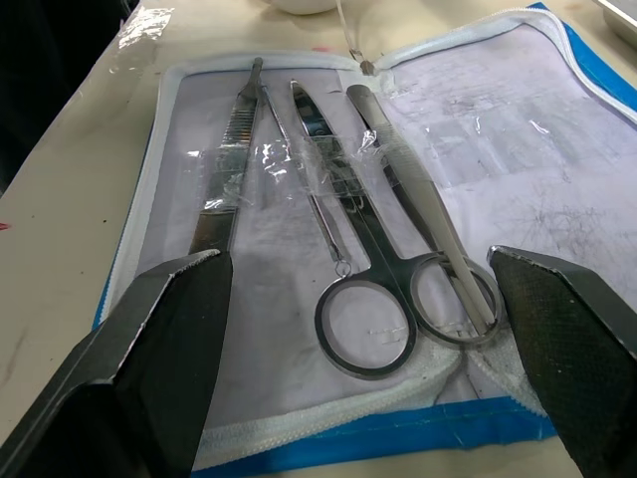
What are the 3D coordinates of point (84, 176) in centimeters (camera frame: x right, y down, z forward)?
(-9.1, -2.3, 15.2)

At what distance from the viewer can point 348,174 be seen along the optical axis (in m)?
0.14

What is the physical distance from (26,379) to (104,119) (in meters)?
0.12

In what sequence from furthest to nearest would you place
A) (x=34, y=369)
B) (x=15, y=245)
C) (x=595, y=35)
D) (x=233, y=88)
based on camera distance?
(x=595, y=35) → (x=233, y=88) → (x=15, y=245) → (x=34, y=369)

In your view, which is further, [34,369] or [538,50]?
[538,50]

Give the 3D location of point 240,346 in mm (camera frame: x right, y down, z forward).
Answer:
(-19, 27, 97)

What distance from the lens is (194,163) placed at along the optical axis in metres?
0.14

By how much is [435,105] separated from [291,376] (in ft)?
0.41

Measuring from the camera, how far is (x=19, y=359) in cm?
10.4

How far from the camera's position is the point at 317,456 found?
0.08 metres

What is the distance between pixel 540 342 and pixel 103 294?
0.11m

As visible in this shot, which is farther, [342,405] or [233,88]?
[233,88]

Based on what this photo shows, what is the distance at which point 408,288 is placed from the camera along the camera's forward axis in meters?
0.10

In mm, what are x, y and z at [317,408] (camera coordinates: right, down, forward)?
(0, 38, 86)

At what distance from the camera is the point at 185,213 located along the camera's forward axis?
0.417 ft

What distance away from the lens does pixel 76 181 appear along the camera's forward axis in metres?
0.15

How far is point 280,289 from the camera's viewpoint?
0.353 feet

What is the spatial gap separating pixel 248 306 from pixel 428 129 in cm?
9.7

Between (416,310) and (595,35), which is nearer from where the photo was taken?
(416,310)

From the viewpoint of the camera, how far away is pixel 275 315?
0.10 metres

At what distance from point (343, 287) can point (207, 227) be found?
4.6cm

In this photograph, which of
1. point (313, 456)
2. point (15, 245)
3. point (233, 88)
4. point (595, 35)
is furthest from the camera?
point (595, 35)
